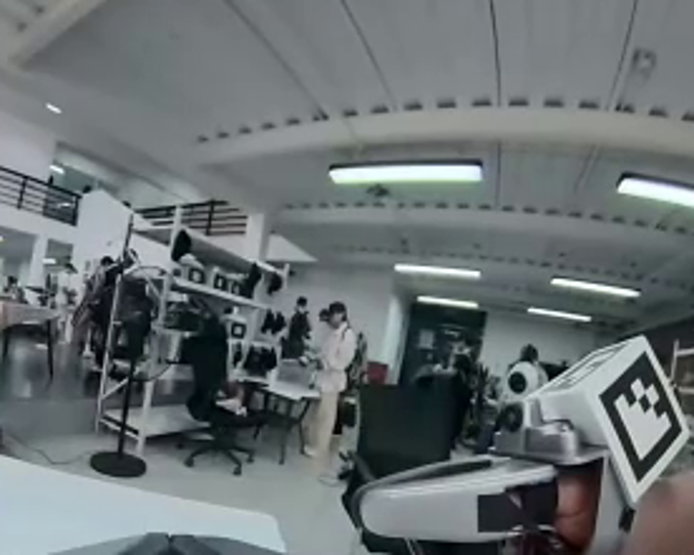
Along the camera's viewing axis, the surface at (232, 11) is 2.05 m out.
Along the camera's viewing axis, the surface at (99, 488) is 0.54 m out.
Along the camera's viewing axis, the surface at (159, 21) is 2.04 m out.
